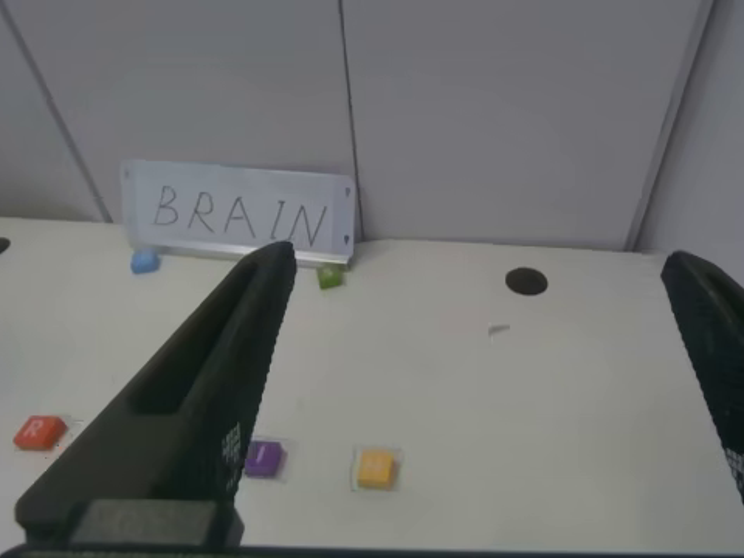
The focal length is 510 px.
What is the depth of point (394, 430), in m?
0.525
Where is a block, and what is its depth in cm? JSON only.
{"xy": [42, 431], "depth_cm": 49.9}
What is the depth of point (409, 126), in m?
0.653
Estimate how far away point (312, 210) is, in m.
0.702
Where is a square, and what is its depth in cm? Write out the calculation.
Location: (375, 465)
Opposite edges: (376, 450), (376, 489)
Size in pixels = 489 − 450 = 39 px
Real size ≈ 3.5 cm
Distance = focal length × real size / size in pixels = 510 × 3.5 / 39 = 45.8 cm
